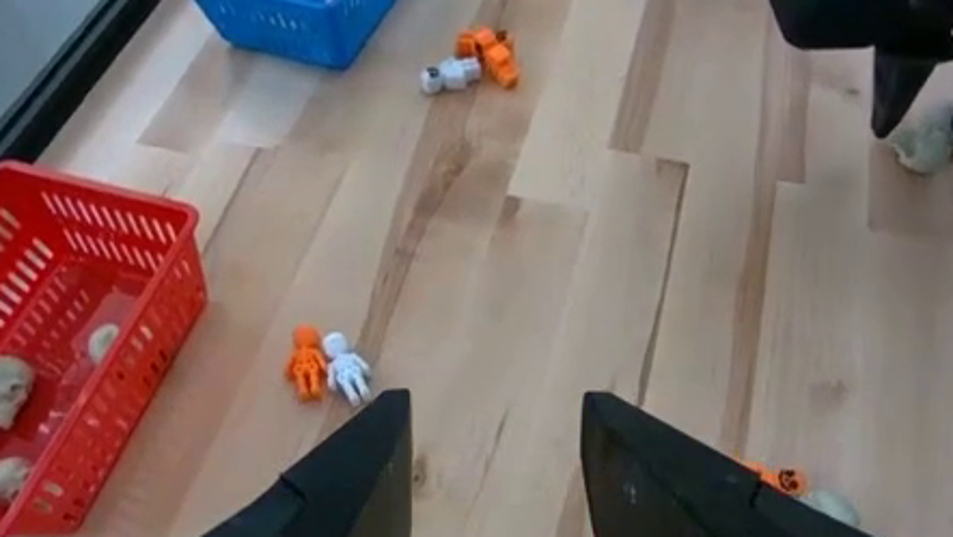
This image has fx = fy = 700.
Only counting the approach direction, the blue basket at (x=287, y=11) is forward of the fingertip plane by 31.9 cm.
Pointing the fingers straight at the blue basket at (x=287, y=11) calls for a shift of 9.3 cm left and 7.4 cm up.
